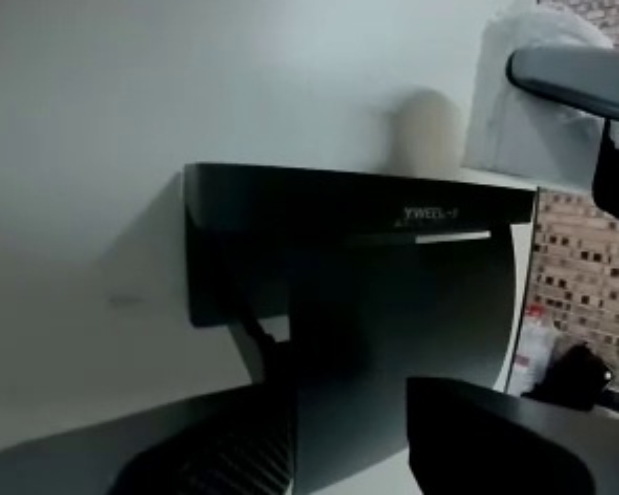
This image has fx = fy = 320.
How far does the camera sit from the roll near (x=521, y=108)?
From the lens, the roll near (x=521, y=108) is about 157 millimeters away.
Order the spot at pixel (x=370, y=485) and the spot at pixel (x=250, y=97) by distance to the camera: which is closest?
Depth-wise, of the spot at pixel (x=370, y=485) and the spot at pixel (x=250, y=97), the nearer is the spot at pixel (x=250, y=97).
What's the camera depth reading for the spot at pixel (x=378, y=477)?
The estimated depth of the spot at pixel (x=378, y=477) from the camera is 295 millimeters.
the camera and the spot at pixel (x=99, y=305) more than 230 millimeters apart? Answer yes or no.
no
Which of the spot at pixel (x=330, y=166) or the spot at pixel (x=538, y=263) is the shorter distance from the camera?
Comparing the spot at pixel (x=330, y=166) with the spot at pixel (x=538, y=263), the nearer to the camera is the spot at pixel (x=330, y=166).
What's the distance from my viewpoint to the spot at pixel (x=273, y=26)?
From the viewpoint of this photo, the spot at pixel (x=273, y=26) is 173 millimeters away.
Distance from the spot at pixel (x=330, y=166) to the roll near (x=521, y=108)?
The real-world distance between the roll near (x=521, y=108) and the spot at pixel (x=330, y=166) is approximately 130 millimeters.
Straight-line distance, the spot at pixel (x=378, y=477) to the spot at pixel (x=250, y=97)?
The distance separating the spot at pixel (x=378, y=477) and the spot at pixel (x=250, y=97) is roughly 373 millimeters.
